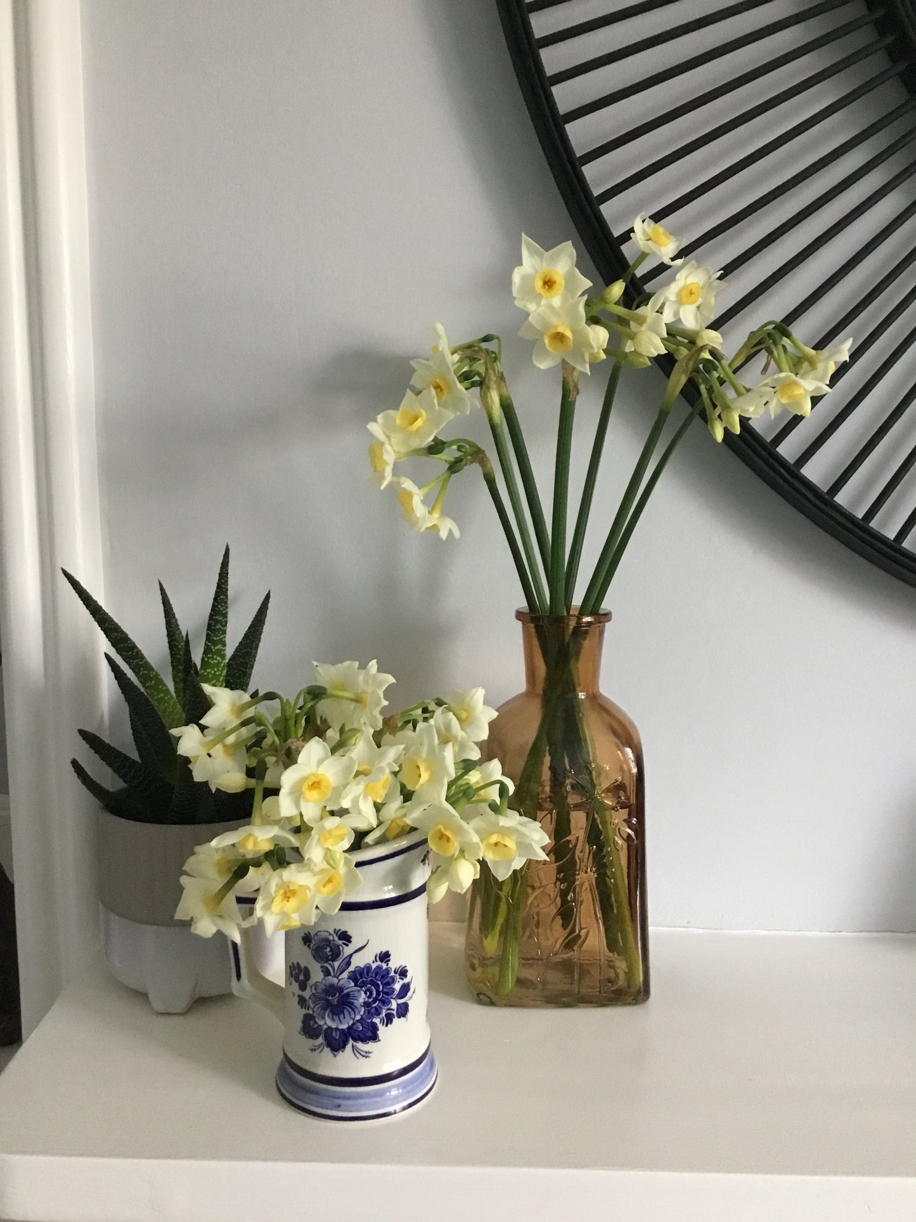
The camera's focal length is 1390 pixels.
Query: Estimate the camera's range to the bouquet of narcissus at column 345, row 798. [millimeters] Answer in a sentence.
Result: In this image, the depth of the bouquet of narcissus at column 345, row 798 is roughly 553 millimeters.
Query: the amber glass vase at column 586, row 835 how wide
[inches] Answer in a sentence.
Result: The physical width of the amber glass vase at column 586, row 835 comes out to 3.0 inches.
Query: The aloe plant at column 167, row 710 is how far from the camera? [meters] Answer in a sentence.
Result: Relative to the camera, the aloe plant at column 167, row 710 sits at a depth of 0.665 meters.
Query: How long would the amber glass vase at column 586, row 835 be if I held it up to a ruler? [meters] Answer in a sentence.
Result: From one end to the other, the amber glass vase at column 586, row 835 is roughly 0.186 meters.
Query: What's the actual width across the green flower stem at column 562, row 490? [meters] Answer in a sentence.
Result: The true width of the green flower stem at column 562, row 490 is 0.006 meters.
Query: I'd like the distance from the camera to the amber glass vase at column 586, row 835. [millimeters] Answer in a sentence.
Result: The estimated depth of the amber glass vase at column 586, row 835 from the camera is 658 millimeters.
